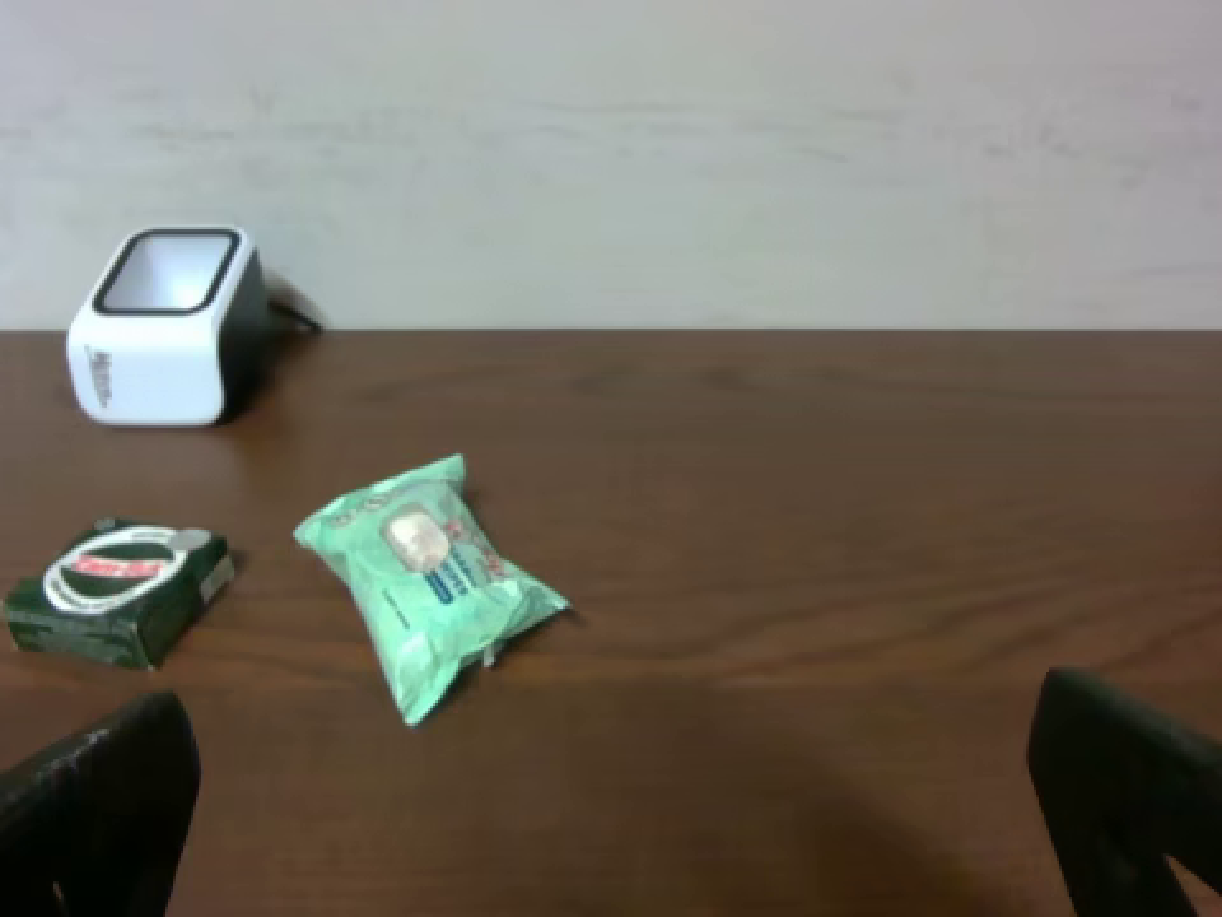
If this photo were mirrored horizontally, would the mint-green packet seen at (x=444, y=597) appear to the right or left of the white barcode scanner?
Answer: left
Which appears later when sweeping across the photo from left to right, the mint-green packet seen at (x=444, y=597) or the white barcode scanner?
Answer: the mint-green packet
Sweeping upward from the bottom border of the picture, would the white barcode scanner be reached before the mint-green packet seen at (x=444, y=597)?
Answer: no
